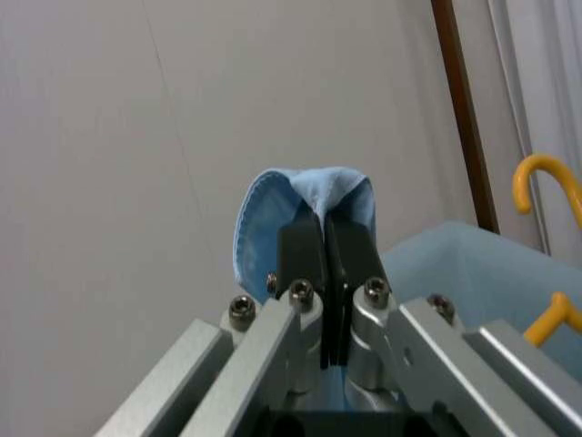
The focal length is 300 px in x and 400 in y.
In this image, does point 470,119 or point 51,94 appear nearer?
point 51,94

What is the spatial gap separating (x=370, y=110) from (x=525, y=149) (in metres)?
0.658

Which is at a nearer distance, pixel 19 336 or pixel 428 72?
pixel 19 336

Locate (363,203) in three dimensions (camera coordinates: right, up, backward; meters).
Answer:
(0.036, 0.006, -0.140)

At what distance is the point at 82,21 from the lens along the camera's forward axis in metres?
0.561

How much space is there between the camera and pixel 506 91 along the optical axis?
1028mm

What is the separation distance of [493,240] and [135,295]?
0.796 m

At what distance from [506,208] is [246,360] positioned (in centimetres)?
121.6

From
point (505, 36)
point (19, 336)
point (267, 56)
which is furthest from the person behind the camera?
point (505, 36)

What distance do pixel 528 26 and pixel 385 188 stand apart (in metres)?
0.653

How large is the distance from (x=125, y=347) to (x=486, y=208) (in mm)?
895

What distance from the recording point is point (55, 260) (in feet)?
1.747

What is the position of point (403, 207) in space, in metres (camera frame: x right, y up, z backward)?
(0.333, 0.028, -0.847)

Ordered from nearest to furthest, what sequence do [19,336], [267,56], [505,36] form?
[19,336] → [267,56] → [505,36]

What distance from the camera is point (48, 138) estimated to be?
1.742ft

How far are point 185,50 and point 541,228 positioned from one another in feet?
4.127

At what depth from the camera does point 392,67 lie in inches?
33.61

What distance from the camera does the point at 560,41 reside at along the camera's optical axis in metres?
0.892

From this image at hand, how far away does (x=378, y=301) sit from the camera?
0.097m

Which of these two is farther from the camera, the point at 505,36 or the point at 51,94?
the point at 505,36

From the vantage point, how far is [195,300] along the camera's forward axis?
0.632 metres

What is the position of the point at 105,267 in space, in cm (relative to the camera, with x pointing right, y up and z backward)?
(-35.0, -6.8, -56.5)

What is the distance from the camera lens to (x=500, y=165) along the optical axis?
1.006m
